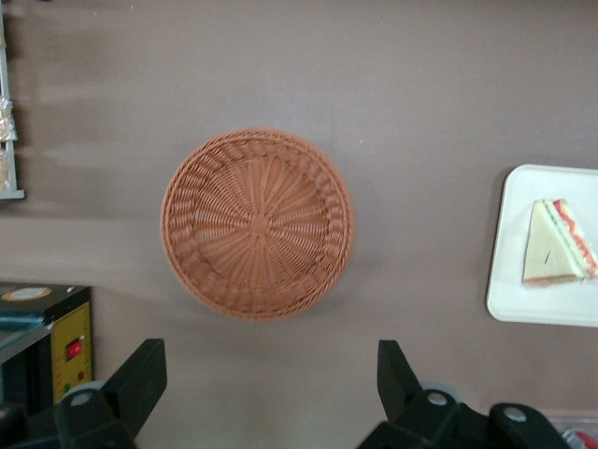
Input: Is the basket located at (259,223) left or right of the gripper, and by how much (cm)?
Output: 5.4 centimeters to the left
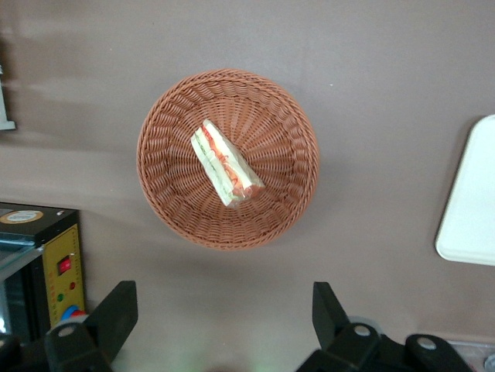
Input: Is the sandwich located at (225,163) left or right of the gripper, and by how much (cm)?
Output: 2.1 centimeters to the left
